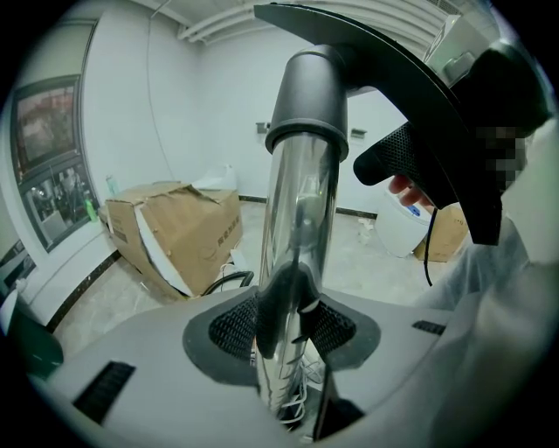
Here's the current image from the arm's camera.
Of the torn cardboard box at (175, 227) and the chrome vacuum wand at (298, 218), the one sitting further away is the torn cardboard box.
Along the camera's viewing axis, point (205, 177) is 155.0 cm out.
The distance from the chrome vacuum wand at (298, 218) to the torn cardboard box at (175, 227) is 64.6 cm.
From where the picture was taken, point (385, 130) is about 114.1 cm away.
